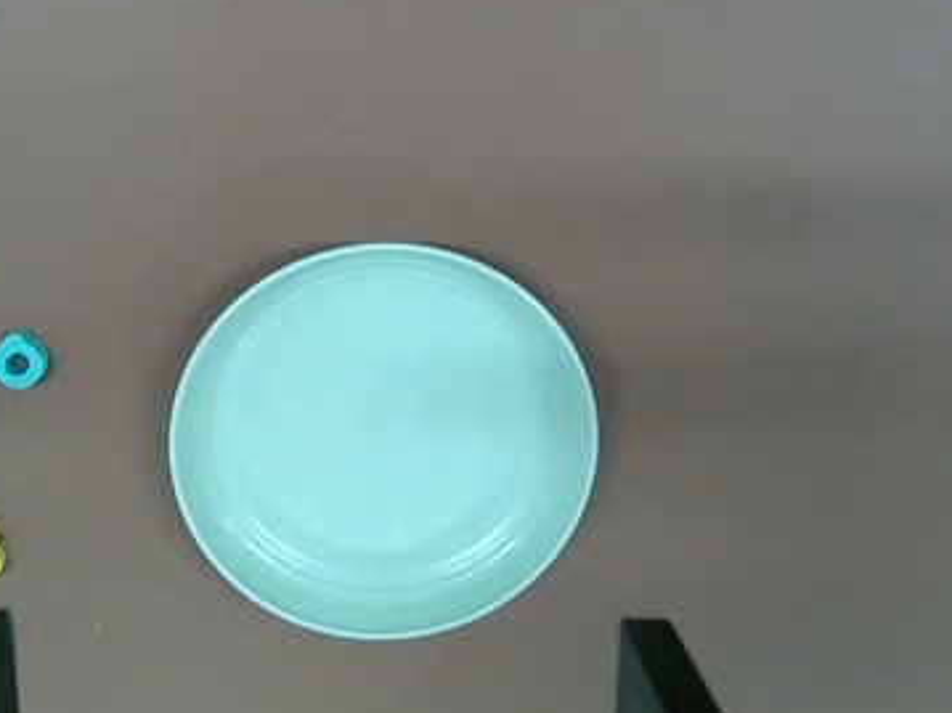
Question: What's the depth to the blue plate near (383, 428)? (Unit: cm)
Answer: 49.4

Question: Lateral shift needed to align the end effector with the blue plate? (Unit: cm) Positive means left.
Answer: -0.9

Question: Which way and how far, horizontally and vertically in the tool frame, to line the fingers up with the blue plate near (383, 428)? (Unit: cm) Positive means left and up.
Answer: [-0.9, -5.6]

